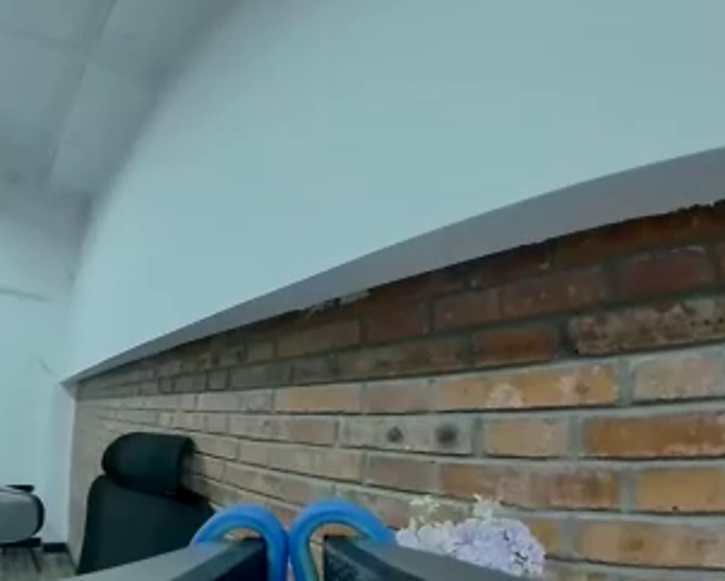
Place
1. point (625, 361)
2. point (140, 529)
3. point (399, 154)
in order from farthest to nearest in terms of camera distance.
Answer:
1. point (140, 529)
2. point (399, 154)
3. point (625, 361)

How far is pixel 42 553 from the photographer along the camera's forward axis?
161.4 cm

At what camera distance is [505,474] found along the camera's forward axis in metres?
0.407

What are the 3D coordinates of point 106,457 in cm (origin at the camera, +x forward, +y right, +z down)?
(83.3, -75.4, 47.7)

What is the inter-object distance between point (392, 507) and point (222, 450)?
0.492 meters

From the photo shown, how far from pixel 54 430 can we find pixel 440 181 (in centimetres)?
311.6

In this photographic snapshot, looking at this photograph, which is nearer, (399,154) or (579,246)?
(579,246)

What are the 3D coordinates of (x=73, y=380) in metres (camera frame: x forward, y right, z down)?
(1.950, -1.968, 0.549)

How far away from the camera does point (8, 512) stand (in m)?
0.105

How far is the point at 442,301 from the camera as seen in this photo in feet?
1.777

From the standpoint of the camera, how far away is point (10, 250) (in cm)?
208.9

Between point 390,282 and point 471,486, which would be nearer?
point 471,486

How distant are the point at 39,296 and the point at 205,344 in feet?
7.850

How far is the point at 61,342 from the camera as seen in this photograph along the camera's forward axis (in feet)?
7.353

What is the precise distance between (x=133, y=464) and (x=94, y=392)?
1.347 metres

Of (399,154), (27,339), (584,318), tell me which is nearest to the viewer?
(584,318)

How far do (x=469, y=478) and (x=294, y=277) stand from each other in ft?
1.252

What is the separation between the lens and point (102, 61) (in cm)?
156.2

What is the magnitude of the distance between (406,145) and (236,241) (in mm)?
391

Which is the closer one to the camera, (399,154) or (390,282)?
(399,154)

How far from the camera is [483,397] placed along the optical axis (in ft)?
1.503

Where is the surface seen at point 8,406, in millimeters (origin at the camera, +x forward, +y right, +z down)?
(1860, -2654, 769)

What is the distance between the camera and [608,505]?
12.86 inches
